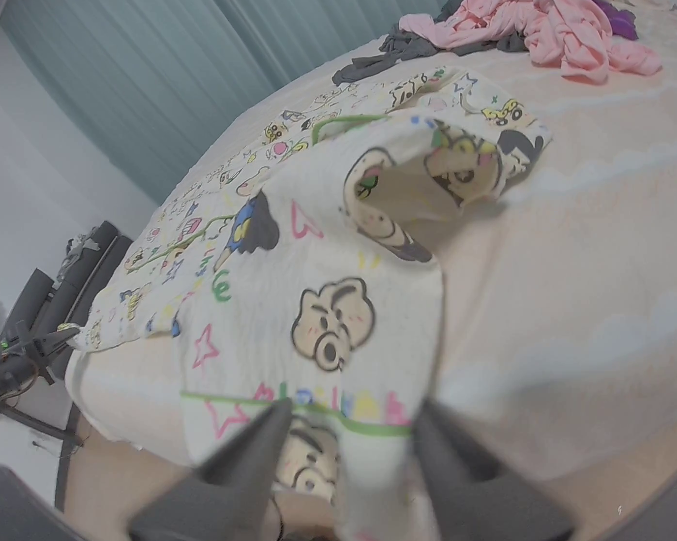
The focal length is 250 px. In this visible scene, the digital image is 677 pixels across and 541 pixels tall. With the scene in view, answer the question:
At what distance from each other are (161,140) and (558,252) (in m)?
2.333

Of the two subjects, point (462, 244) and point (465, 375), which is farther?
point (462, 244)

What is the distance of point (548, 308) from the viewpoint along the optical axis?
0.073 metres

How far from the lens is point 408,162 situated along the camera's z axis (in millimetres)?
88

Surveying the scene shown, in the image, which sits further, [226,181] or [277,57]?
[277,57]

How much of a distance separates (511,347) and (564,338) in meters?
0.020

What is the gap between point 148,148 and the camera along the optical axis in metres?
1.599

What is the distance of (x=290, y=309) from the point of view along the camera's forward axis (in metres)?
0.133

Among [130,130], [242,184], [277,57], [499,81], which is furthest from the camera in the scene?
[130,130]

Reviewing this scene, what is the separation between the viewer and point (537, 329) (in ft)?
0.235

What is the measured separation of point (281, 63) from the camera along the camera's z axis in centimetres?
121.8

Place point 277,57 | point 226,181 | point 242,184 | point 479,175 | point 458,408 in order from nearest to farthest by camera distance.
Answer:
1. point 458,408
2. point 479,175
3. point 242,184
4. point 226,181
5. point 277,57

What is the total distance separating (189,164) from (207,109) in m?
0.516

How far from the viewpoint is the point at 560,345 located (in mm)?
65

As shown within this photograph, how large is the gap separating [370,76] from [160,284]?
18.76 inches

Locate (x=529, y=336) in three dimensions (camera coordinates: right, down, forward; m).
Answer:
(0.066, 0.023, 0.072)

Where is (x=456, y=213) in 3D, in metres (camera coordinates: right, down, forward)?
(0.056, -0.027, 0.110)

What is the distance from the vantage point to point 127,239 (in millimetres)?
1666

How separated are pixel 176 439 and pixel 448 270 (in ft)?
0.664

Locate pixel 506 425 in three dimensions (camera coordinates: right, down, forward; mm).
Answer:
(56, 52, 66)

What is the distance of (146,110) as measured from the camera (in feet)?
4.501

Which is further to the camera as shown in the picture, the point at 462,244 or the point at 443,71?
the point at 443,71

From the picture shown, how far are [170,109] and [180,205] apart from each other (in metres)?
1.670
